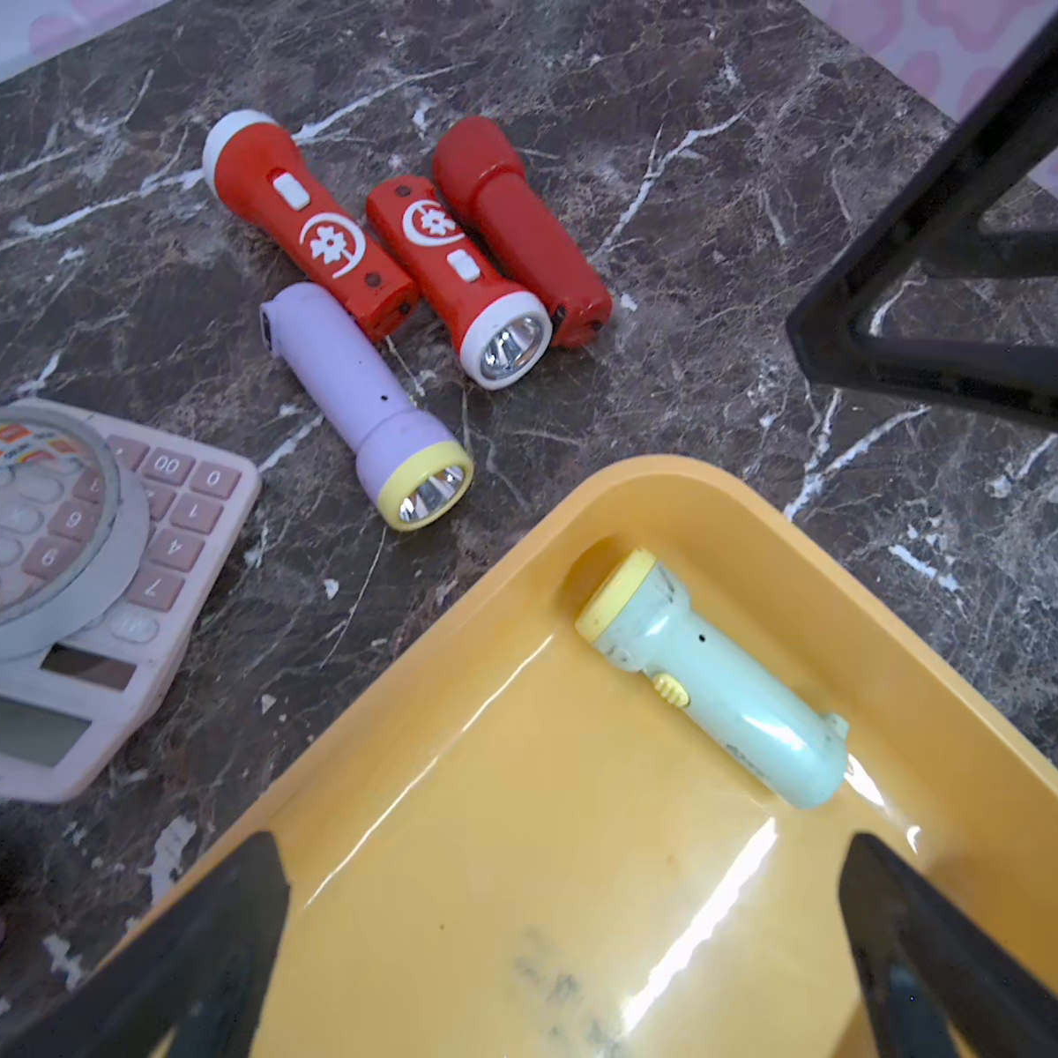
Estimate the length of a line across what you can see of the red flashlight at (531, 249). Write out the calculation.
Real size ≈ 12.5 cm
Opposite edges: (449, 130), (591, 337)
Size in pixels = sqrt((591 - 449)^2 + (337 - 130)^2) = 251 px
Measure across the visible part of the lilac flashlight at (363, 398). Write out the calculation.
Real size ≈ 12.1 cm
Opposite edges: (286, 289), (444, 512)
Size in pixels = sqrt((444 - 286)^2 + (512 - 289)^2) = 273 px
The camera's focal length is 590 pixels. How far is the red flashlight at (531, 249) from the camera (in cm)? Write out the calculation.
Distance from the camera = focal length * real size / size in pixels = 590 * 12.5 / 251 = 29.4 cm
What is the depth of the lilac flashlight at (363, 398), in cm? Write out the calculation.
Distance from the camera = focal length * real size / size in pixels = 590 * 12.1 / 273 = 26.2 cm
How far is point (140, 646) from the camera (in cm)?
23.2
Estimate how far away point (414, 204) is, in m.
0.305
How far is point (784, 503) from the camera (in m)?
0.310
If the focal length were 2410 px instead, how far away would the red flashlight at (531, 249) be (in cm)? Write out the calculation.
Distance from the camera = focal length * real size / size in pixels = 2410 * 12.5 / 251 = 120.0 cm
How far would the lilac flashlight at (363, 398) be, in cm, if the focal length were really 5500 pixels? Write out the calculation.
Distance from the camera = focal length * real size / size in pixels = 5500 * 12.1 / 273 = 243.8 cm
